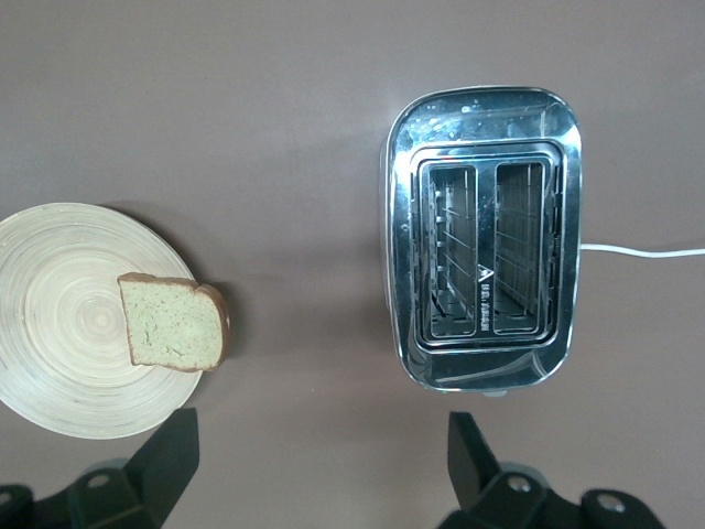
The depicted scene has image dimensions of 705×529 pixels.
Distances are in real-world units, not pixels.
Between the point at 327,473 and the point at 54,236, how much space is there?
46.6 cm

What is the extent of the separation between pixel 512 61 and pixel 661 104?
18.1 centimetres

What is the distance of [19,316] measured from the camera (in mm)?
541

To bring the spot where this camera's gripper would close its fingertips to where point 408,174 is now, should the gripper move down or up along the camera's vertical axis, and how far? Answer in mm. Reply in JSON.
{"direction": "up", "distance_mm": 131}

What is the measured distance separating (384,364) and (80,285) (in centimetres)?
40.3

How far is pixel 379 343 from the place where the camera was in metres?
0.552

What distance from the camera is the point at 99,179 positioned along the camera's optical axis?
1.705ft

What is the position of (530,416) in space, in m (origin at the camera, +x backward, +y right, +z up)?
(-0.568, 0.235, -0.201)

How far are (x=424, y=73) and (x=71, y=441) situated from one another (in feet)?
2.225

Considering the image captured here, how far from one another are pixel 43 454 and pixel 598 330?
0.778 meters

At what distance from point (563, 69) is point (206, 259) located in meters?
0.481

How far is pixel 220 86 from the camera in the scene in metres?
0.495

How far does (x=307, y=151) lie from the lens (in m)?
0.507

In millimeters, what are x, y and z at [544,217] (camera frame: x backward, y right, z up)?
(-343, 153, 39)

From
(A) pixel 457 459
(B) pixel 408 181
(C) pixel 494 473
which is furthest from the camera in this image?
(B) pixel 408 181

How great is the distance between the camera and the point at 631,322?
21.24 inches

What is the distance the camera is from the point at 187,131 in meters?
0.505

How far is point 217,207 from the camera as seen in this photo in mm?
523

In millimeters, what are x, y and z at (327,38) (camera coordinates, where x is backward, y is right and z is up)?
(-482, -31, 260)

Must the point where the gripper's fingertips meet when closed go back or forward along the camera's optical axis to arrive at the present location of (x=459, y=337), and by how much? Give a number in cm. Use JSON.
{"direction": "forward", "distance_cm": 19.5}

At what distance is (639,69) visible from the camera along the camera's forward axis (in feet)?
1.581

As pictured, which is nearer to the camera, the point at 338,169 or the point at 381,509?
the point at 338,169

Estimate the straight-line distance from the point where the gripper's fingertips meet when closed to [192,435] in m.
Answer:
0.049

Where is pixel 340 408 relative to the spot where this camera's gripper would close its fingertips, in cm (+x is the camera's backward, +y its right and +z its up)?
(-40.8, -0.8, -13.1)

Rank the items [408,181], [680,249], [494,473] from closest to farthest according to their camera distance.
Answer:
[494,473] → [408,181] → [680,249]

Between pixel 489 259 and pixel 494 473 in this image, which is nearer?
pixel 494 473
